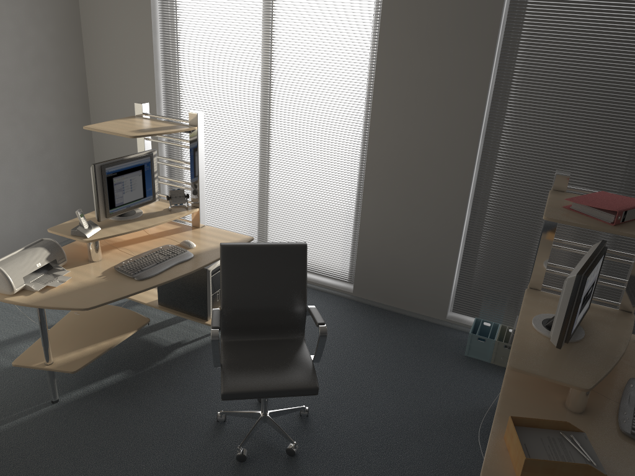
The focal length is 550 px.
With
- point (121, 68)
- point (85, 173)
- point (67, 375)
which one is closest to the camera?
point (67, 375)

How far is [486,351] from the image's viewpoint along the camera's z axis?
393cm

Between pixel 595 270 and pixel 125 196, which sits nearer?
pixel 595 270

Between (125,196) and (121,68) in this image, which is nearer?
(125,196)

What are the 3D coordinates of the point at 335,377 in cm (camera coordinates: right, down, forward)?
(12, 93, 369)

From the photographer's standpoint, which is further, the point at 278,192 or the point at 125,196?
the point at 278,192

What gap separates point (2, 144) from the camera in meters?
4.48

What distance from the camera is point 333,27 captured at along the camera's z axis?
4.15 meters

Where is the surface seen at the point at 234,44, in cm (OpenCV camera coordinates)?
(-67, -155, 441)

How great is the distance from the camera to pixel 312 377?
2.80 metres

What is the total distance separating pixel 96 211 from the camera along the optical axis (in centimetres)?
346

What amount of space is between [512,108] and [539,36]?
1.54 ft

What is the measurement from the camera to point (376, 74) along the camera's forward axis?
3944 millimetres

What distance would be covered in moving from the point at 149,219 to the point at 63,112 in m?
1.99

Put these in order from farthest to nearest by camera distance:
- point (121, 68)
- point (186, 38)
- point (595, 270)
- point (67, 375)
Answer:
point (121, 68)
point (186, 38)
point (67, 375)
point (595, 270)

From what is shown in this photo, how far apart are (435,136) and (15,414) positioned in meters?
3.21

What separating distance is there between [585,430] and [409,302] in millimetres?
2210

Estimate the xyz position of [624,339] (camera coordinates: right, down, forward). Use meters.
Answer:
(1.49, 0.49, 2.68)

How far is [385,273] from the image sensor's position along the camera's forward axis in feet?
14.6

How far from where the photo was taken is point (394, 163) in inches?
162

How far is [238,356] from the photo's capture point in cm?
296

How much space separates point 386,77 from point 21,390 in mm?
3156

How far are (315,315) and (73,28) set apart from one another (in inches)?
144
